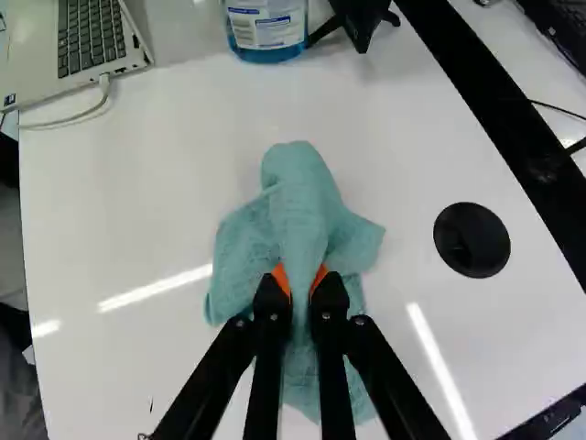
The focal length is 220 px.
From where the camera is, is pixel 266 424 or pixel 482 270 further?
pixel 482 270

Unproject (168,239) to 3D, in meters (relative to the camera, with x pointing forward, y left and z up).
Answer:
(0.247, 0.151, -0.013)

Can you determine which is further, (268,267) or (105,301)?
(105,301)

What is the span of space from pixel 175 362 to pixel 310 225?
0.197 metres

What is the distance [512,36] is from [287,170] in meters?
0.452

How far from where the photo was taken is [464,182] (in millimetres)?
270

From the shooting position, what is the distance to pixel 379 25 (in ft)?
1.096

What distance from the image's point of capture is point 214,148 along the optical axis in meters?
0.279

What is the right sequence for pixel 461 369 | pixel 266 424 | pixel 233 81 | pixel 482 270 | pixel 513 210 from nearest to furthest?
1. pixel 266 424
2. pixel 461 369
3. pixel 482 270
4. pixel 513 210
5. pixel 233 81

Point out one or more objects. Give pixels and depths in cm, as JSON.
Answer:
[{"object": "white worktop", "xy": [129, 220], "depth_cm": 25.1}, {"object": "laptop", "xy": [83, 41], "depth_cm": 30.1}, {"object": "green towel", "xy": [298, 206], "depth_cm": 16.5}]

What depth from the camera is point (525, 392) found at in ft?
0.699

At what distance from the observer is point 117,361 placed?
213 millimetres

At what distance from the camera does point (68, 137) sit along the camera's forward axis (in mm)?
276

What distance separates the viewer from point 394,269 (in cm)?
24.2

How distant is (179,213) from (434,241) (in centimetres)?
29.7

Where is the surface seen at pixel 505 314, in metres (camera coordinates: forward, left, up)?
(0.232, -0.221, -0.094)

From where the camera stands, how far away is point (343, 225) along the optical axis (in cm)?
19.1

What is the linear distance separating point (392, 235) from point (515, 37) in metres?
0.392
